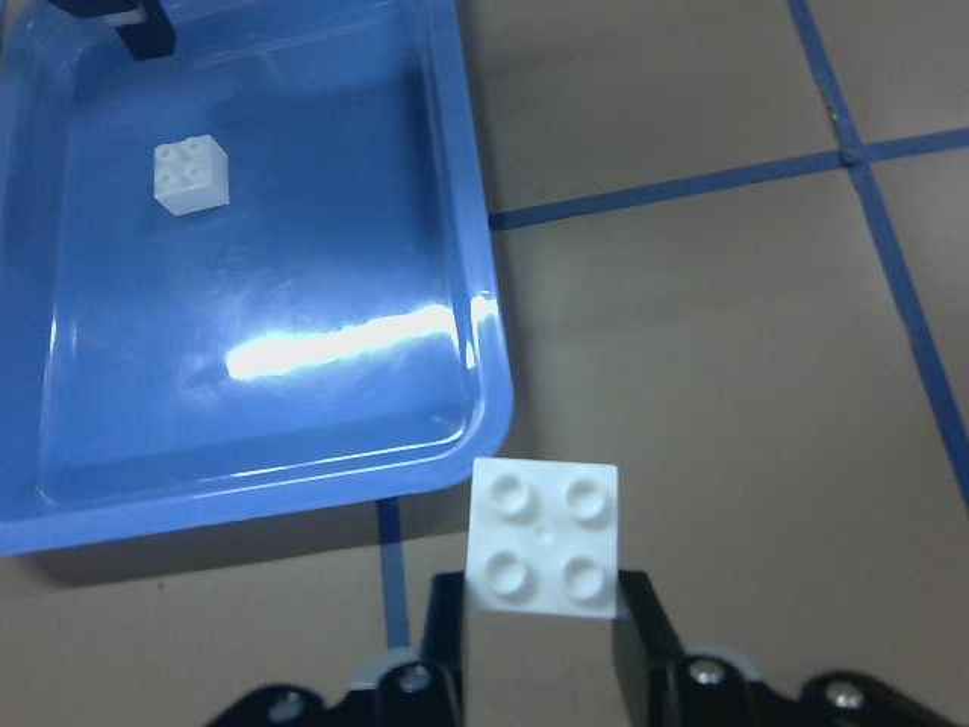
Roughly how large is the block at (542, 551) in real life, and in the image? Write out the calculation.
Real size ≈ 3.1 cm
Edge pixels: (539, 612), (547, 463)
Size in the image = √((547 - 539)² + (612 - 463)²) = 149 px
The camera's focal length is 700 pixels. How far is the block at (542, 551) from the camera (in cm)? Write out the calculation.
Distance from the camera = focal length · real size / size in the image = 700 · 3.1 / 149 = 14.6 cm
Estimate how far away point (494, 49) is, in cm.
38.5
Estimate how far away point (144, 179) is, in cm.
39.6
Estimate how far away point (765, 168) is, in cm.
33.5
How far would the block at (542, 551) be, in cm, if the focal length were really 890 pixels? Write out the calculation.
Distance from the camera = focal length · real size / size in the image = 890 · 3.1 / 149 = 18.5 cm
